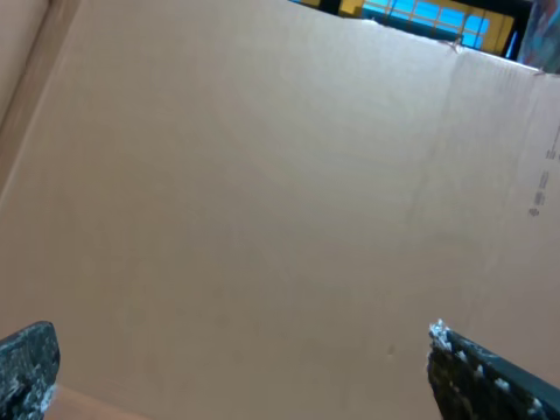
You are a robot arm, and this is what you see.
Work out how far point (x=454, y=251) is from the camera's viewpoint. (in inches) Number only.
25.8
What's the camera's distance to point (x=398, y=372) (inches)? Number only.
25.0
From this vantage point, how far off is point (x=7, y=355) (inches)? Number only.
2.8
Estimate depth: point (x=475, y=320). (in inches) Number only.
25.5
